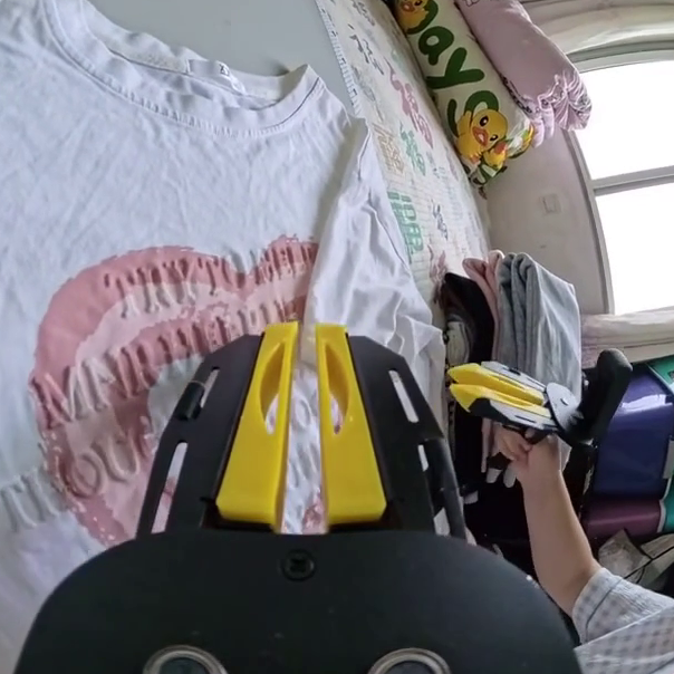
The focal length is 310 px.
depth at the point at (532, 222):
157.3 cm
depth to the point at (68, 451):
11.4 cm
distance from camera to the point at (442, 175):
82.1 cm
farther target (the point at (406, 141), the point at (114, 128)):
The point at (406, 141)
